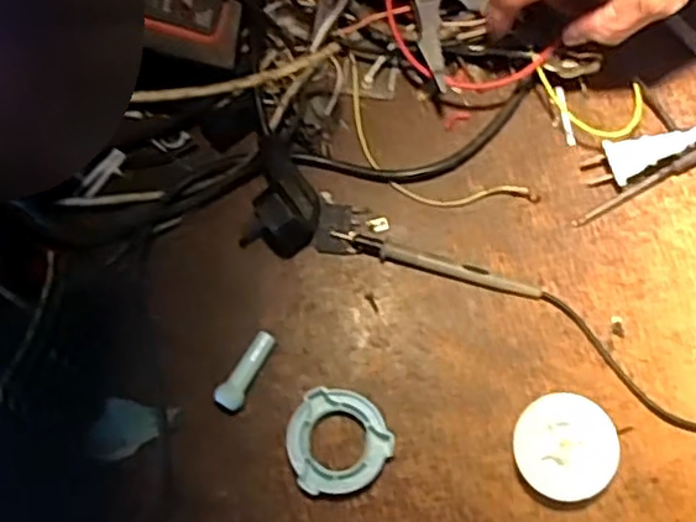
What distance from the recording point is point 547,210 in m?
0.447

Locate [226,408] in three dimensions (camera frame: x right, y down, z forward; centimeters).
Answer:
(-6.7, 8.1, 41.4)

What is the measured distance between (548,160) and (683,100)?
9.4 centimetres

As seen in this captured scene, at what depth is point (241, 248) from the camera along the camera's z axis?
44.6 centimetres

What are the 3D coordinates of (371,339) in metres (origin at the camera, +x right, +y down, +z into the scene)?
(0.013, 0.045, 0.431)

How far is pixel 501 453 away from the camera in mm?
414

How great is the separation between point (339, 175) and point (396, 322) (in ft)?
0.315

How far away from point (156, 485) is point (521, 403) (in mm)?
207

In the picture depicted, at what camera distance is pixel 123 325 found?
43.6 cm

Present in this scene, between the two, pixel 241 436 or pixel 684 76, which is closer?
pixel 241 436

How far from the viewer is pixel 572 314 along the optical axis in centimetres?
43.2

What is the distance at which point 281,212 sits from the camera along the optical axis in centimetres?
41.6

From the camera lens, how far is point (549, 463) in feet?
1.308

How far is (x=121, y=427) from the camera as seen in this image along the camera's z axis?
1.382ft

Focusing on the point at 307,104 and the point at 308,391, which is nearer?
the point at 308,391

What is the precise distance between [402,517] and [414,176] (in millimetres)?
196

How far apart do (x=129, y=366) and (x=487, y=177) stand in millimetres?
238

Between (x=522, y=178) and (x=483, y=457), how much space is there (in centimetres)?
16.5

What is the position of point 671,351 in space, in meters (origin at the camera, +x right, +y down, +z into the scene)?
(0.185, 0.052, 0.427)

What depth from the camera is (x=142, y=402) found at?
424mm

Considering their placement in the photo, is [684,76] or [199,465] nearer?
[199,465]
